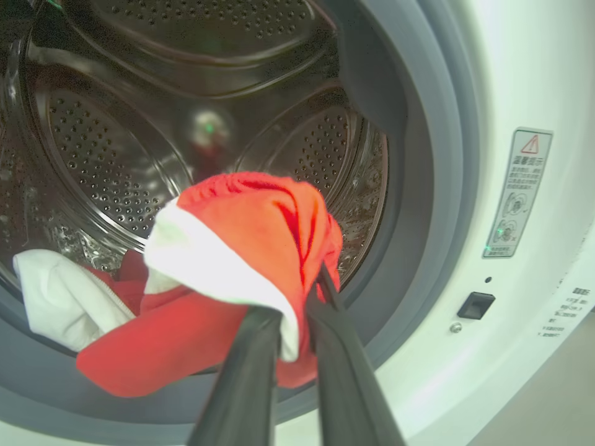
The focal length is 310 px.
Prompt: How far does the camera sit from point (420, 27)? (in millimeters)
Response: Approx. 111 millimeters.

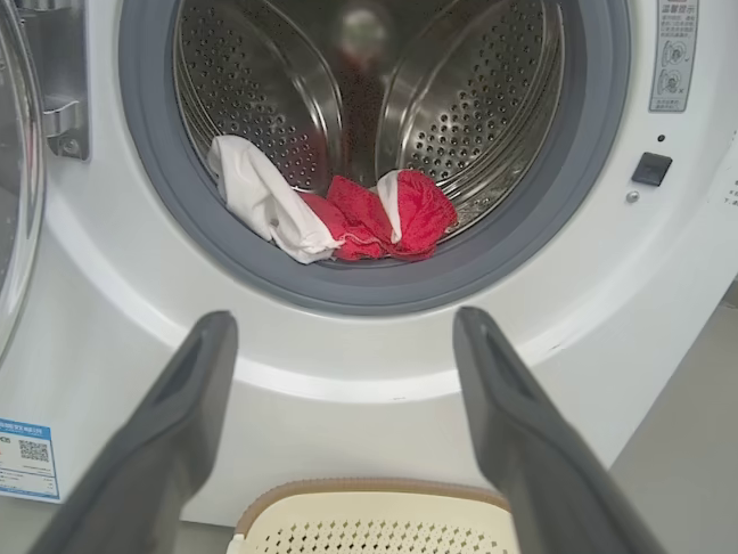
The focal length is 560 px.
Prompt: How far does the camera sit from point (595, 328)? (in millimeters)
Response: Approx. 445 millimeters.

